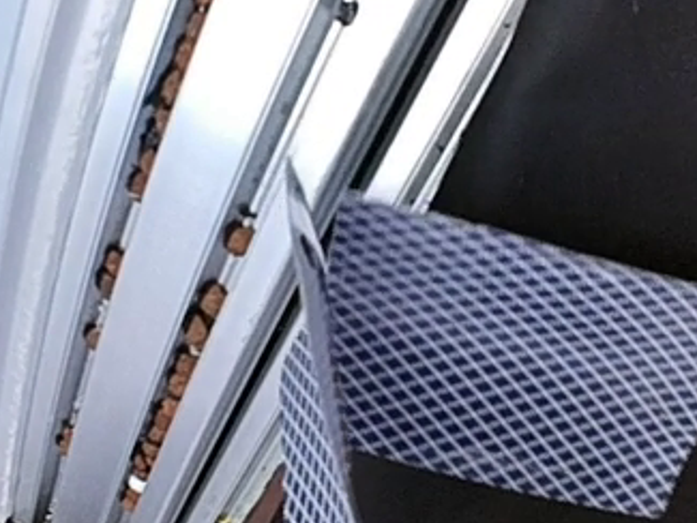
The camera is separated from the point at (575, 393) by 13.0cm.
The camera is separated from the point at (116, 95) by 16.2cm.
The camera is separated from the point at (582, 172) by 12.4cm.
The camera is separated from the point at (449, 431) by 13.7cm.
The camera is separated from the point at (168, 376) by 20.4cm.
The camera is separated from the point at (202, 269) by 17.6cm.
